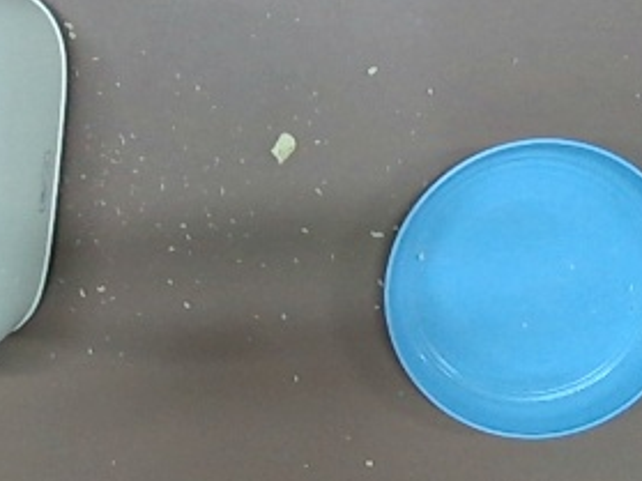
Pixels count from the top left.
Kindly provide the distance between pixel (x=532, y=107) and pixel (x=291, y=17).
1. 16.6 cm
2. 9.8 cm
1. 16.6 cm
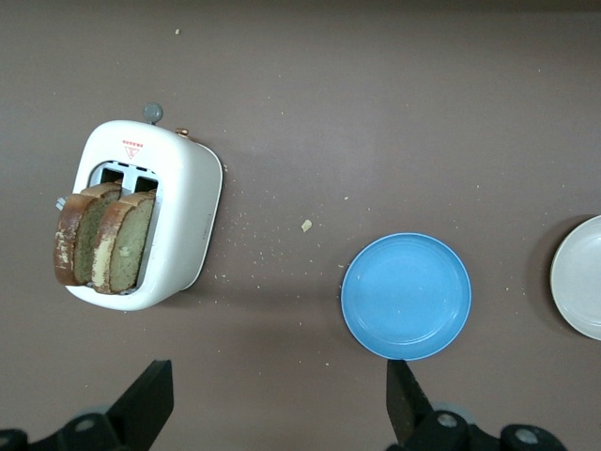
Kindly provide the distance between pixel (x=31, y=415) and pixel (x=96, y=287).
1. 20.0 cm
2. 89.4 cm
3. 42.3 cm
4. 9.5 cm
3. 42.3 cm
